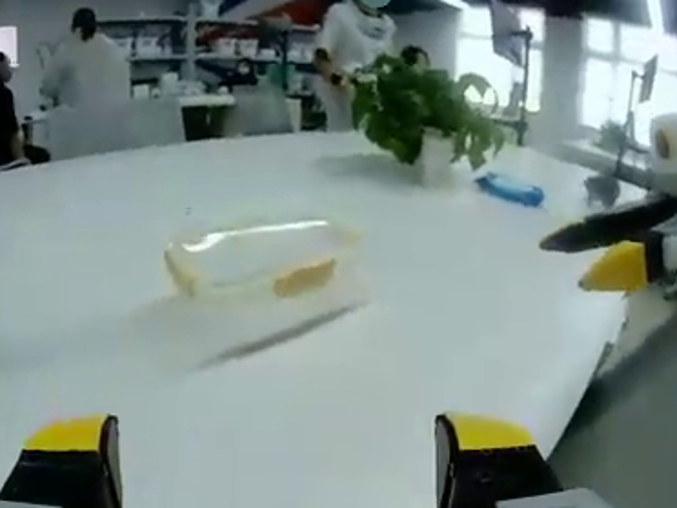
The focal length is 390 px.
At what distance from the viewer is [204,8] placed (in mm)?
4345

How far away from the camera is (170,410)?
0.246m

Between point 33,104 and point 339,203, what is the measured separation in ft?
15.032

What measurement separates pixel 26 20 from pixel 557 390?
538.2cm

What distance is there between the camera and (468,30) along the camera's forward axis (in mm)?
4787

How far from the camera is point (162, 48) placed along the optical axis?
4165mm

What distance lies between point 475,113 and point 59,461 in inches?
37.28

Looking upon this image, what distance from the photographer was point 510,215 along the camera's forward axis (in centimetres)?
75.2

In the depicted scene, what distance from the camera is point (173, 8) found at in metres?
4.091

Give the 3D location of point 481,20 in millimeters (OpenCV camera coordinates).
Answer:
(2221, -3303, 4615)

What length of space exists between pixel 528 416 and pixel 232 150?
101.3 cm

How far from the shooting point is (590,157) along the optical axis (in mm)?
3193

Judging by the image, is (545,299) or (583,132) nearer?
(545,299)

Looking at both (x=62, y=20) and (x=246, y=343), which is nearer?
(x=246, y=343)

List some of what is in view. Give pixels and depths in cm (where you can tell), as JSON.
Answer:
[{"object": "broad white counter", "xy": [284, 421], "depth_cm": 25.8}, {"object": "clear rectangular plastic food container", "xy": [262, 257]}, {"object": "leafy green potted plant", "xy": [421, 115], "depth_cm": 79.8}]

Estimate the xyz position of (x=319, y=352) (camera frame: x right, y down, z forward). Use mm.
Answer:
(-15, 86, 332)

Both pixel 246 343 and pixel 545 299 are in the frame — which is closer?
pixel 246 343

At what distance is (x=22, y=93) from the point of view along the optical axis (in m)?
3.057
